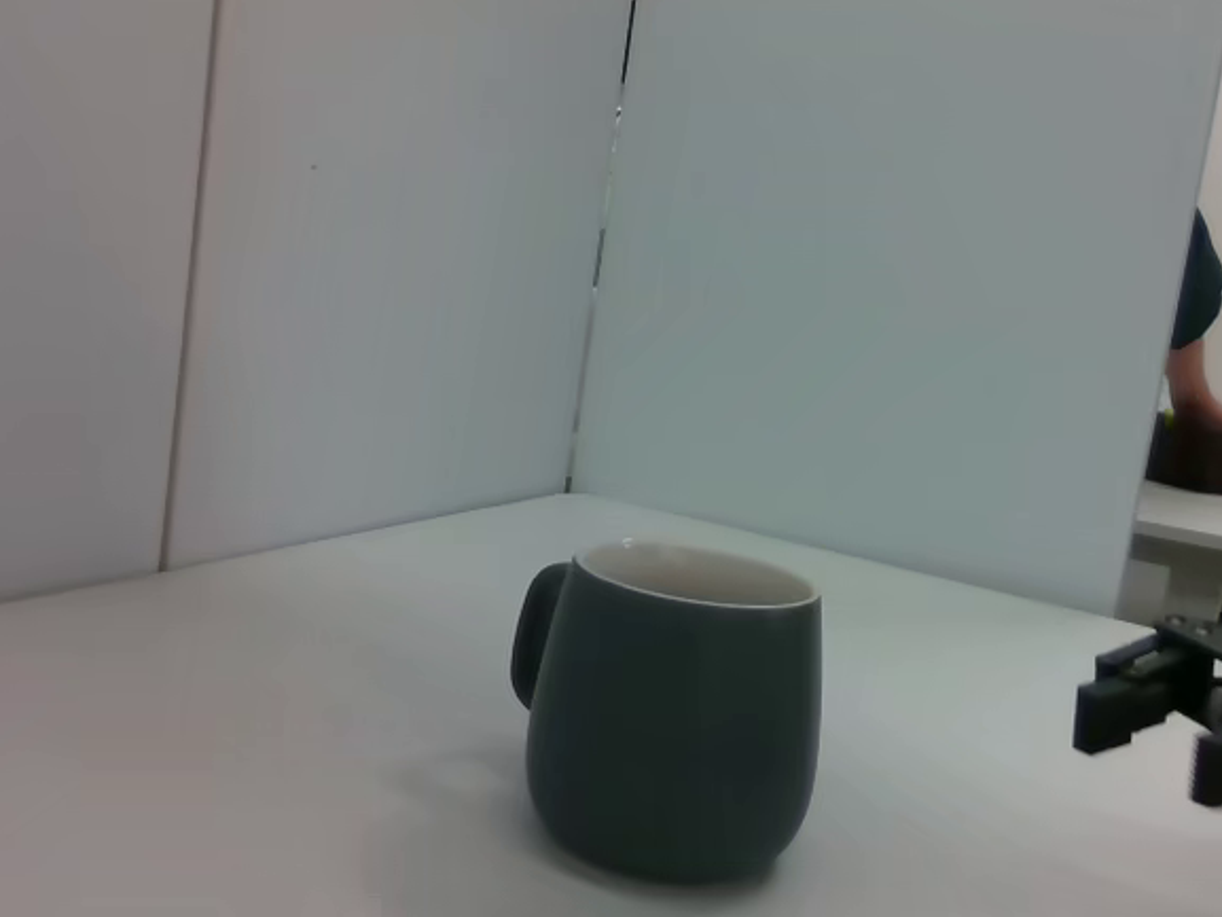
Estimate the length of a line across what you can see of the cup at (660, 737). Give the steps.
Real size ≈ 11.5 cm
Opposite edges: (643, 876), (684, 550)
Size in pixels = sqrt((684 - 643)^2 + (876 - 550)^2) = 329 px
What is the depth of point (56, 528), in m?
0.58
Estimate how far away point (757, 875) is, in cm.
40.7
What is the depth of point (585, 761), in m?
0.40
